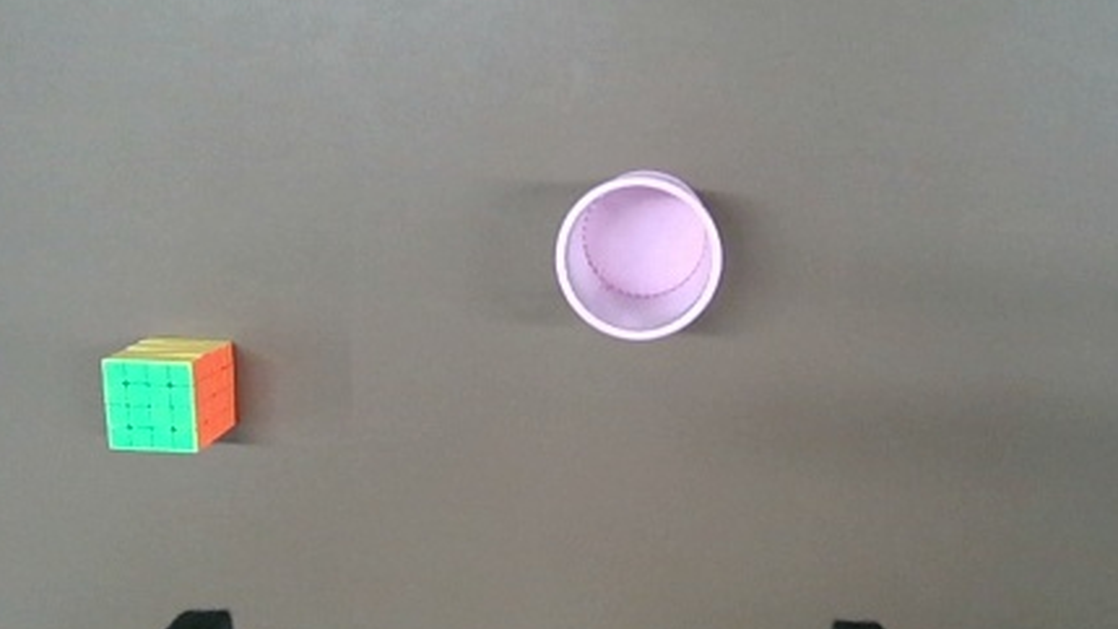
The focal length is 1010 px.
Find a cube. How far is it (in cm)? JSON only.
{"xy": [167, 388], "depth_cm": 63.3}
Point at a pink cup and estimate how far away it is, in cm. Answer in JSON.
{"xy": [635, 258], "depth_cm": 64.3}
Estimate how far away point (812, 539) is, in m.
0.675
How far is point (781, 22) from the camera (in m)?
0.615
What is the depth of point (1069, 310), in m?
0.633
